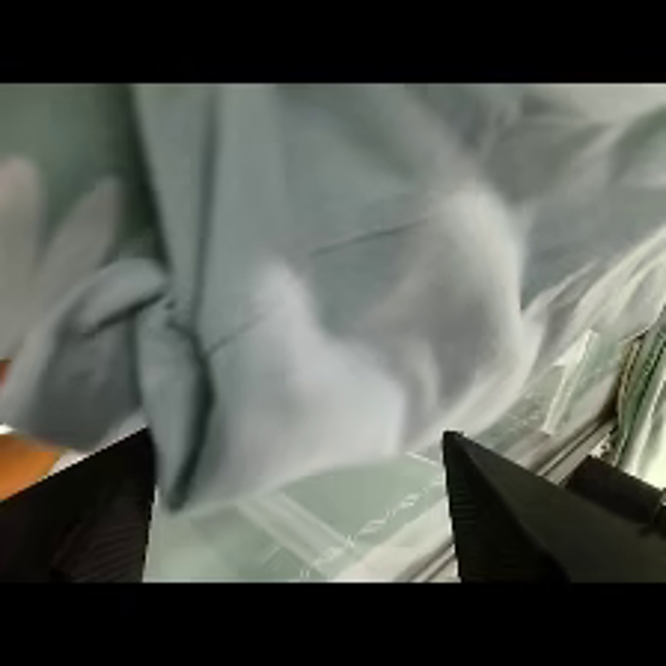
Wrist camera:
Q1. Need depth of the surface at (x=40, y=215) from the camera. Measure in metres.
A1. 0.149 metres.

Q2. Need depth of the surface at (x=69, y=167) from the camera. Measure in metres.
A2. 0.150 metres.

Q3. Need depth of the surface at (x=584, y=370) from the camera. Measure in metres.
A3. 0.581 metres.

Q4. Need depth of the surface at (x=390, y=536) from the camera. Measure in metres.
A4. 0.377 metres.

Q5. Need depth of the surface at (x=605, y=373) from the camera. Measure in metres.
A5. 0.651 metres.

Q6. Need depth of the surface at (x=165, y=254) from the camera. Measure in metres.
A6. 0.179 metres.

